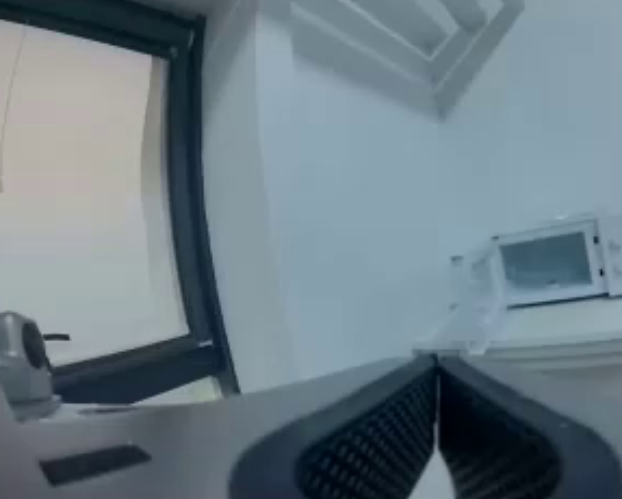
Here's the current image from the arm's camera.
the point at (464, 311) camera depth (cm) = 68.7
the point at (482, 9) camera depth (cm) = 105.1
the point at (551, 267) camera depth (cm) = 88.8
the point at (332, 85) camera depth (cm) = 91.2
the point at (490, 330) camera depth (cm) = 76.0
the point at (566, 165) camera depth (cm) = 97.6
